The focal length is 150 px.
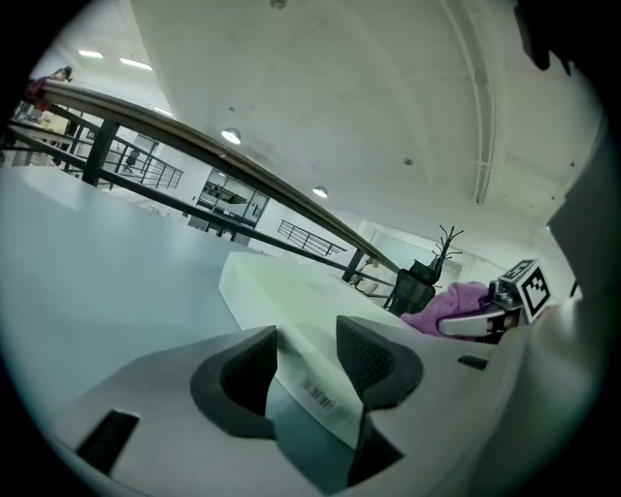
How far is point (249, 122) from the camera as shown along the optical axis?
3191mm

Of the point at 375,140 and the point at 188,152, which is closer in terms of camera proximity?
the point at 188,152

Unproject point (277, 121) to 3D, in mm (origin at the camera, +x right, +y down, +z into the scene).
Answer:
(-832, -3298, 3018)

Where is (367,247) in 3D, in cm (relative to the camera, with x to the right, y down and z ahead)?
(40.5, -1.9, 100.5)

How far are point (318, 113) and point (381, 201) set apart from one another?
3.236 m

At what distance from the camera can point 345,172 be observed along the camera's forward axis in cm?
410.6

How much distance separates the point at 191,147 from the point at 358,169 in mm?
4283

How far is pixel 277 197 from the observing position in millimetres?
545

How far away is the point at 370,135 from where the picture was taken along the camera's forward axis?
2.523 meters

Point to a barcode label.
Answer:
(318, 397)

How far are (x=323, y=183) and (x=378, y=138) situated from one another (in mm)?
2960

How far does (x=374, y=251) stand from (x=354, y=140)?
313.4 centimetres

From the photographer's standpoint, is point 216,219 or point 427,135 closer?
point 216,219

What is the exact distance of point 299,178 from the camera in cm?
562.5

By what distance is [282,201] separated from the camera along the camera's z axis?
1.845ft

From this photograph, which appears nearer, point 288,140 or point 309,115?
point 309,115

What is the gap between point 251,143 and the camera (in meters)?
4.190

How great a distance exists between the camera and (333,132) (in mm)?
2873
